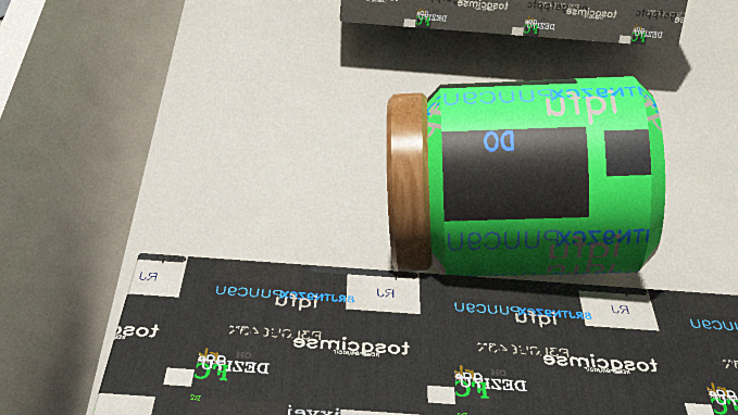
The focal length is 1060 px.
- How far apart are the point at (485, 384) and the jar at (525, 177) in real space, point to point (cm)? Reply in plain English.
- Going straight from the point at (485, 384) to the jar at (525, 177) covers 7.3 cm.
- The point at (526, 72) farther than the jar at (525, 177) by (cm)? Reply in plain English.
- With the jar at (525, 177) set to zero depth, the point at (526, 72) sits at 20.3 cm.
- Which sits further from the lens, the point at (204, 350) or the point at (454, 63)? Reply in plain English.
- Of the point at (454, 63) and the point at (204, 350), the one with the larger depth is the point at (454, 63).
